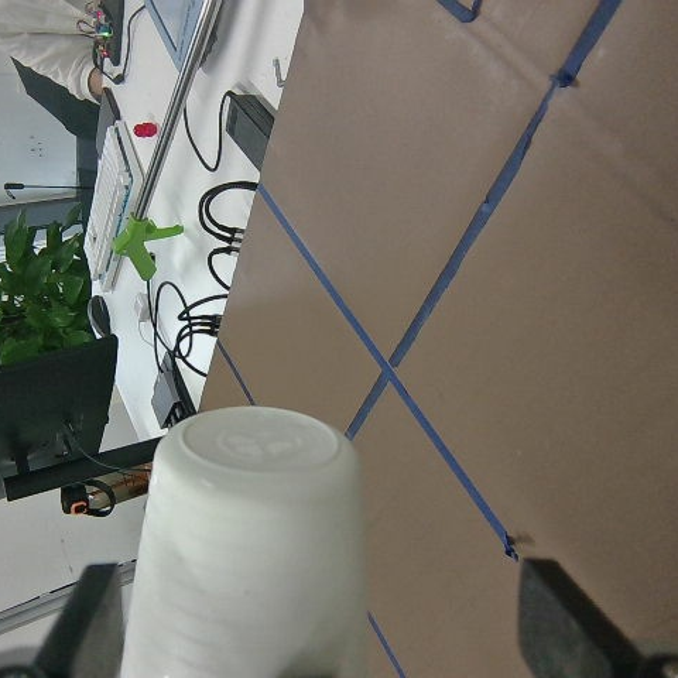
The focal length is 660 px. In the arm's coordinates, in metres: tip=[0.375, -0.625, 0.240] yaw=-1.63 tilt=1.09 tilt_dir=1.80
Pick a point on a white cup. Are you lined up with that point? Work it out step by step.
White cup: pixel (250, 585)
Spot straight below the gripper: (315, 575)
Error right in the image ≈ -0.007 m
Error up in the image ≈ -0.002 m
Image right, in the arm's axes = (cos(yaw), sin(yaw)) = (cos(-1.63), sin(-1.63)) = (-0.059, -0.998)
Image up, in the arm's axes = (-sin(yaw), cos(yaw)) = (0.998, -0.059)
Move = error right * image right + error up * image up = -0.007 * (-0.059, -0.998) + (-0.002) * (0.998, -0.059) = (-0.002, 0.007) m
New position = tip + move = (0.375, -0.625) + (-0.002, 0.007) = (0.373, -0.618) m
Length of the move = sqrt((-0.002)^2 + 0.007^2) = 0.007 m
Lined up (within 0.02 m)? 0.007 < 0.02, so yes
